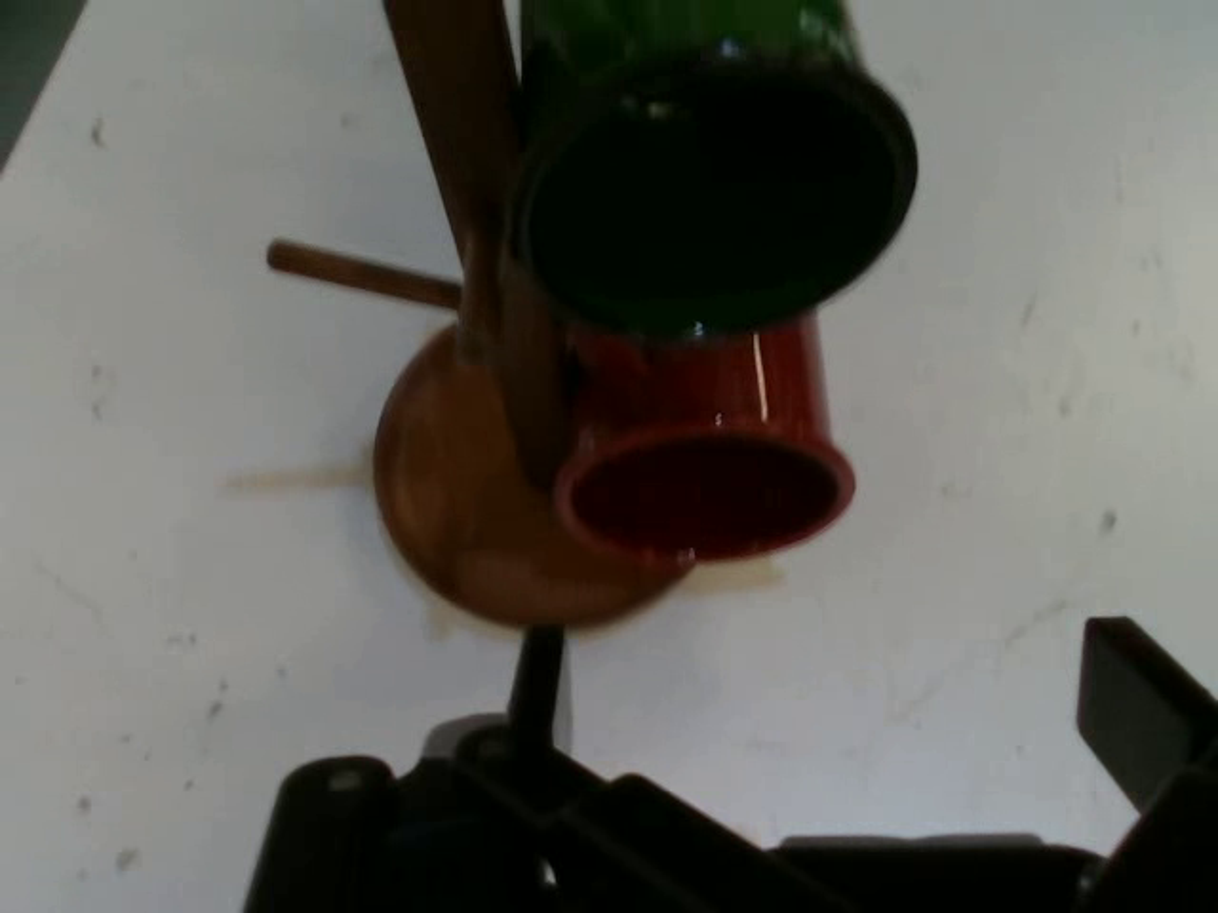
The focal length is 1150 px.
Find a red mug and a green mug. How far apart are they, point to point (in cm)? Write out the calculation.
Red mug: pixel (705, 457), depth ≈ 42.1 cm
Green mug: pixel (720, 172), depth ≈ 28.1 cm
Difference in the image plane ≈ 7.0 cm
Depth difference = 42.1 - 28.1 = 14.0 cm
Total distance = √(difference in the image plane² + depth difference²) = √(7.0² + 14.0²) = 15.7 cm
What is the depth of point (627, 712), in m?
0.444
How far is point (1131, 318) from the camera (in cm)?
49.8
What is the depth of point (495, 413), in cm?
48.6
